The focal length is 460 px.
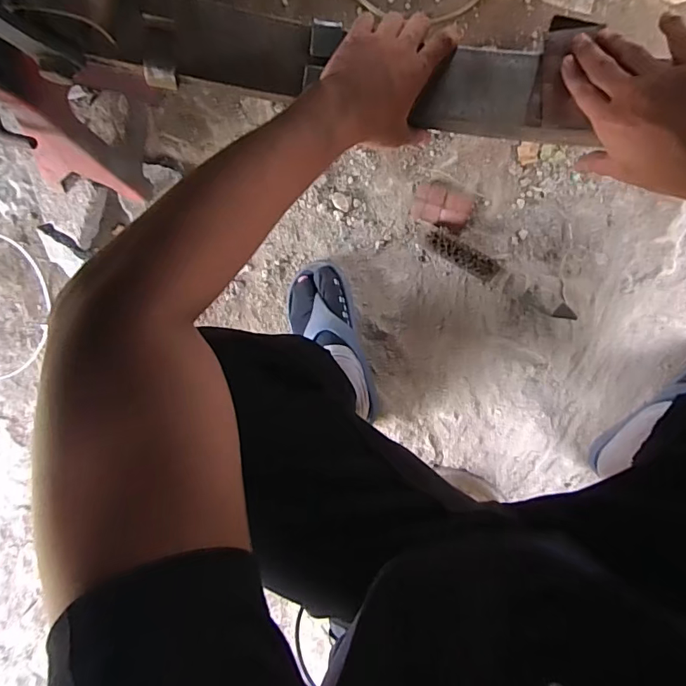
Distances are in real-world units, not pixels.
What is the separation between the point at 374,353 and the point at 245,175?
17.20 inches

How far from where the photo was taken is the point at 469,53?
1.322 feet

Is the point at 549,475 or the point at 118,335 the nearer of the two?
the point at 118,335

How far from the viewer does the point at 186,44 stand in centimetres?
38.1

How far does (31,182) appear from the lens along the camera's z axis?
0.728 m

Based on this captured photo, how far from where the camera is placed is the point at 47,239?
2.440 feet

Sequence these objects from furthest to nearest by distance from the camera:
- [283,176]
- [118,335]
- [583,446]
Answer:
[583,446] → [283,176] → [118,335]

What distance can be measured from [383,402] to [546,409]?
0.237 m

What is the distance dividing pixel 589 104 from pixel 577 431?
1.533 ft

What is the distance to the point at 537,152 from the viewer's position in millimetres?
619

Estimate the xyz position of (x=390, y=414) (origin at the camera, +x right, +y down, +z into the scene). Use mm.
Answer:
(73, 110, 697)

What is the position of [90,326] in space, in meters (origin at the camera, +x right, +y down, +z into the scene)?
(-0.118, -0.008, 0.214)

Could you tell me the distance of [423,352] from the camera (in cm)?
68.1

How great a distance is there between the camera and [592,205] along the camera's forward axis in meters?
0.622

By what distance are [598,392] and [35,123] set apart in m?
0.818

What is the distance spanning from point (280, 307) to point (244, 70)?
1.199 feet

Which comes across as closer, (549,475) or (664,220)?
(664,220)

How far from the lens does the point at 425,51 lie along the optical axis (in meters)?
0.387

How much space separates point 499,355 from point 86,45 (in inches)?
22.82

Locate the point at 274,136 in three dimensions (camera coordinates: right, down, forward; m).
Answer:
(-0.046, -0.138, 0.306)

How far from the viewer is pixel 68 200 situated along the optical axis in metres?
0.699

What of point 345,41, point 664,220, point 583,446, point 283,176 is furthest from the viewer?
point 583,446

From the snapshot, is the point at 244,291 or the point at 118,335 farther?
the point at 244,291
